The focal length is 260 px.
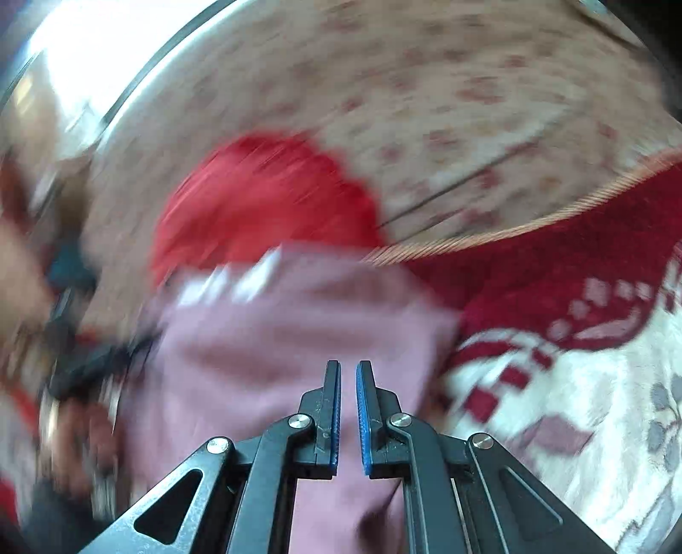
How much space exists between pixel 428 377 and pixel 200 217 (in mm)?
295

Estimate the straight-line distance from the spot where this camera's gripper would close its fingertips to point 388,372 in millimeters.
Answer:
71

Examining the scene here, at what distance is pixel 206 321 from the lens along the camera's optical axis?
236mm

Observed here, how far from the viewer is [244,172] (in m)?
0.261

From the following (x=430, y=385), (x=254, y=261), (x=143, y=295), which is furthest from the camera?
(x=143, y=295)

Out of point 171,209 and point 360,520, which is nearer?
point 360,520

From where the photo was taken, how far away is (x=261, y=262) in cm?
23.9

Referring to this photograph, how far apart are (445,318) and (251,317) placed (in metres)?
0.165

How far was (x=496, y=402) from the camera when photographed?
144 mm

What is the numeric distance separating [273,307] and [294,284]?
0.027m

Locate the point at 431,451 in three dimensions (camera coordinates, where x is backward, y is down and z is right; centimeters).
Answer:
(-6.1, 4.1, 2.4)

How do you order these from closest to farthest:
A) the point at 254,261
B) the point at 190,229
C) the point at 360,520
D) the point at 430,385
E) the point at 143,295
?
the point at 360,520, the point at 430,385, the point at 254,261, the point at 190,229, the point at 143,295

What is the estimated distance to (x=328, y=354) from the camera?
0.673 ft

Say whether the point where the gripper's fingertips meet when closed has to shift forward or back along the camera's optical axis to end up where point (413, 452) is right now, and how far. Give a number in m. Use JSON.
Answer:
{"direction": "back", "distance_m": 0.067}

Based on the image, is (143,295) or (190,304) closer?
(190,304)

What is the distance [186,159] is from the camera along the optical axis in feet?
1.173

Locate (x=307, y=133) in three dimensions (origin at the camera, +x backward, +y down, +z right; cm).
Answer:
(-30.7, -23.4, -5.0)

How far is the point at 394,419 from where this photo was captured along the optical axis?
0.076 metres

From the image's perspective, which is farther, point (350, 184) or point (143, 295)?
point (143, 295)

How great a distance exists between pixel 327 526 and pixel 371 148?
366 millimetres

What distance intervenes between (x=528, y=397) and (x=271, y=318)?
209 millimetres

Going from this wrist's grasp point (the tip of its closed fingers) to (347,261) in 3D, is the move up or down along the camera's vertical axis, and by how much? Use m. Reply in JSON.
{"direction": "up", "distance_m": 0.072}

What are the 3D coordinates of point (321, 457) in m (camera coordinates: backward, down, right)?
(-0.066, 0.044, -0.006)

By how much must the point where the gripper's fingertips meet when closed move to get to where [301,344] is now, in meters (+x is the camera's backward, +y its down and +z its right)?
(-0.081, -0.002, -0.034)

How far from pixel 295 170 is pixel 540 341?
285mm

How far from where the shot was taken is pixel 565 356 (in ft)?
0.469

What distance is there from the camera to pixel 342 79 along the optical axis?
26.4cm
